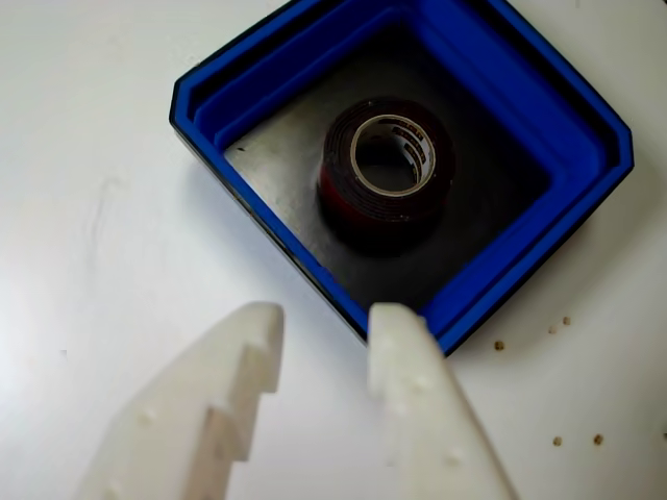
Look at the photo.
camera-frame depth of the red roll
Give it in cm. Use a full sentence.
From where the picture was taken, the red roll is about 19.2 centimetres away.

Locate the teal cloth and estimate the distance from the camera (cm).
This image doesn't seem to have a teal cloth in it.

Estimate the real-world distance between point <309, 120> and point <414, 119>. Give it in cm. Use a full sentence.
Measured in 3D, the distance from point <309, 120> to point <414, 119> is 7.8 centimetres.

